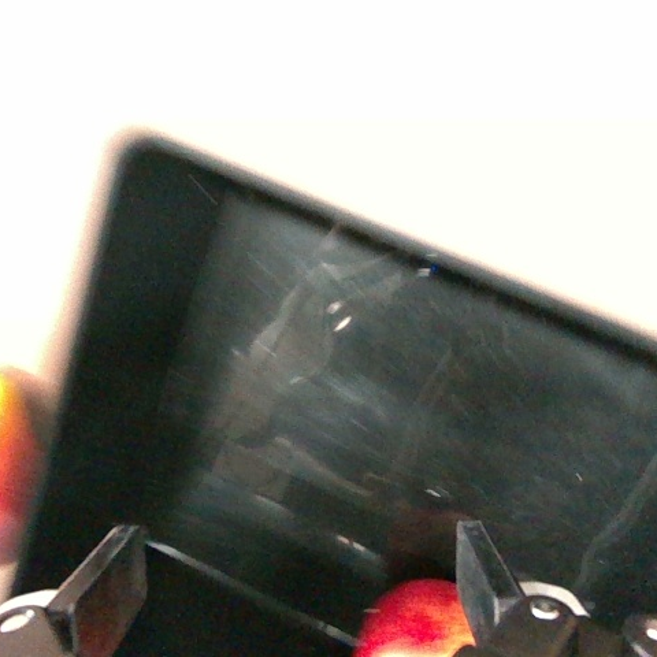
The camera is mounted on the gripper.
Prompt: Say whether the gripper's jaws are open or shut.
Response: The gripper's jaws are open, with a wide gap between them.

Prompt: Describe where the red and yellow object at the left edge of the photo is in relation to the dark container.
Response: It is next to the dark container, outside its left side.

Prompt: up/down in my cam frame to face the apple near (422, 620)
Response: Down

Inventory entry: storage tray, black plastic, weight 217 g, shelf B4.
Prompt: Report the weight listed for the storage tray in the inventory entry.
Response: The listed weight of the storage tray is 217 g.

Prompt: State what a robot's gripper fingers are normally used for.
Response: They are normally used for grasping and holding objects.

